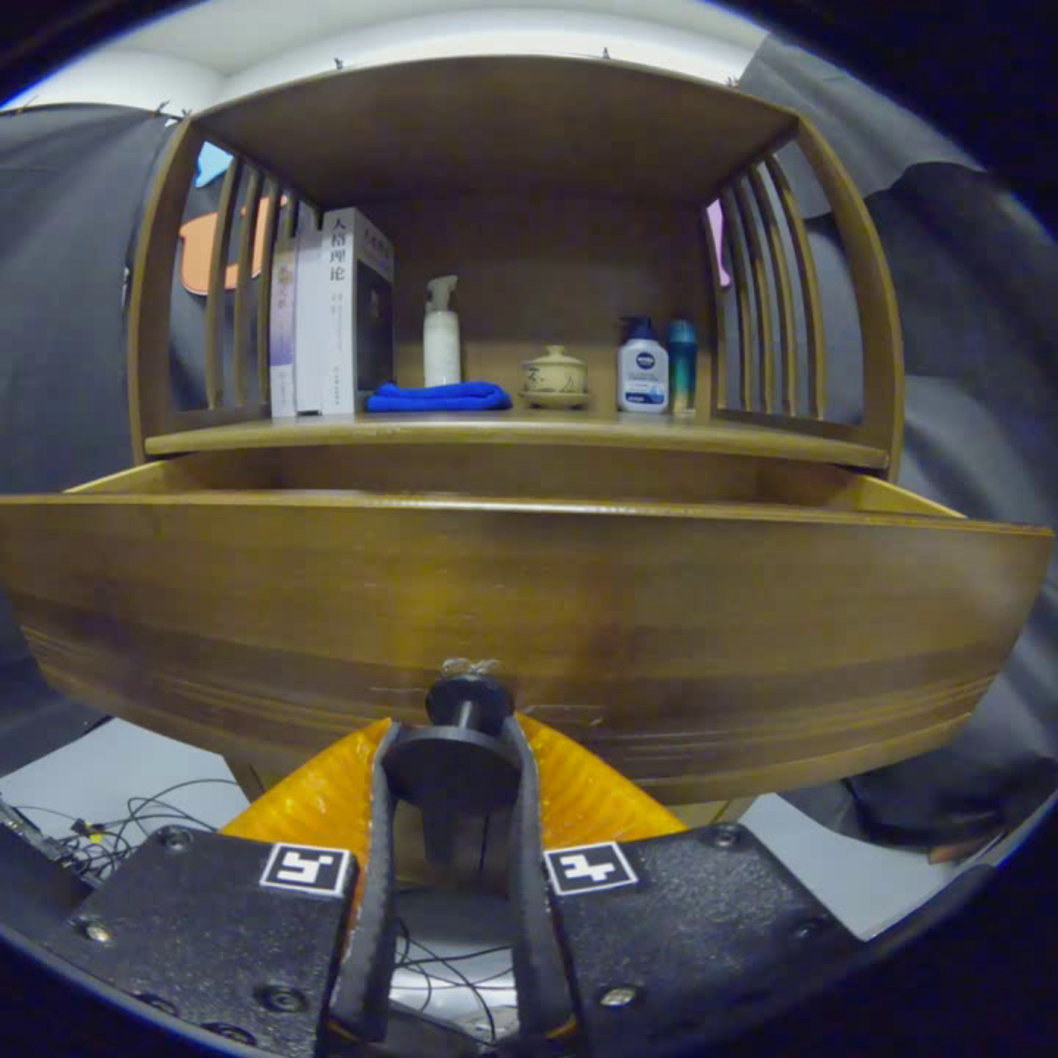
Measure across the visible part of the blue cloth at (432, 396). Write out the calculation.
Actual size ≈ 13.9 cm
Endpoints: (367, 398), (507, 395)
Size in pixels = √((507 − 367)² + (398 − 395)²) = 140 px
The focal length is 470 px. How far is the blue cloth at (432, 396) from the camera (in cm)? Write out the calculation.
Distance = focal length × actual size / size in pixels = 470 × 13.9 / 140 = 46.7 cm
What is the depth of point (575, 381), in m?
0.492
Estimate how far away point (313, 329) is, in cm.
42.6
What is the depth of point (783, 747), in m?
0.140
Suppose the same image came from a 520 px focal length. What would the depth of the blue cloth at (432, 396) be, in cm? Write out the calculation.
Distance = focal length × actual size / size in pixels = 520 × 13.9 / 140 = 51.6 cm
